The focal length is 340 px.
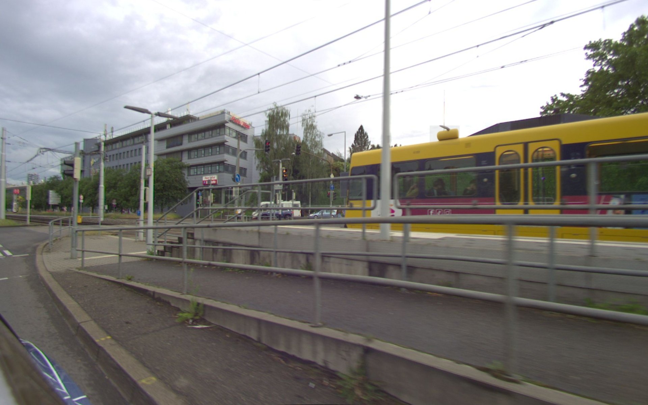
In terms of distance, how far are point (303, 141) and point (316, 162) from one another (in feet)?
13.5

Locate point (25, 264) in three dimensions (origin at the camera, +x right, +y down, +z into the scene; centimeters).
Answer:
(-774, 161, 886)

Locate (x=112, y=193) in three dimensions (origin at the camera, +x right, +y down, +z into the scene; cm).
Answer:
(-3764, -140, 6130)

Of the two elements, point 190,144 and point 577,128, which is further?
point 190,144

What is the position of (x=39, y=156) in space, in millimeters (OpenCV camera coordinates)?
(-28980, -4568, 34934)

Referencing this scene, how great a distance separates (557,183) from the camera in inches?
313

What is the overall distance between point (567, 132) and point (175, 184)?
58.5 m

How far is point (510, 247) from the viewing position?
142 inches

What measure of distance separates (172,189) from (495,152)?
57.1m

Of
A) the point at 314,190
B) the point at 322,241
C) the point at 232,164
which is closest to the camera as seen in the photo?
the point at 322,241

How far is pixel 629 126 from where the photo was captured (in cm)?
713

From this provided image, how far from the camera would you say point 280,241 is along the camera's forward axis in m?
5.75

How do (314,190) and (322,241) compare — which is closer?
(322,241)

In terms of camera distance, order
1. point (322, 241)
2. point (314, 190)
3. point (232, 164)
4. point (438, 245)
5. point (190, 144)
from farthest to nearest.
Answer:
1. point (190, 144)
2. point (232, 164)
3. point (314, 190)
4. point (322, 241)
5. point (438, 245)

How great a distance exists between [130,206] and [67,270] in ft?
186

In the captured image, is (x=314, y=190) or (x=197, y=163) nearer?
(x=314, y=190)

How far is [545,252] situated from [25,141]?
143 feet

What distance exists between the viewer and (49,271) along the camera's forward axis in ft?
24.8

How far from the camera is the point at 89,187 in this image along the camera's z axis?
73.8 meters

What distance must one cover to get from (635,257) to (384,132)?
9.30 ft

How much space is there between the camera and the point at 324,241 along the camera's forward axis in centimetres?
511

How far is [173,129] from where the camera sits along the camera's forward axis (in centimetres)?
7629

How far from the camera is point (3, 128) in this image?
3195 cm
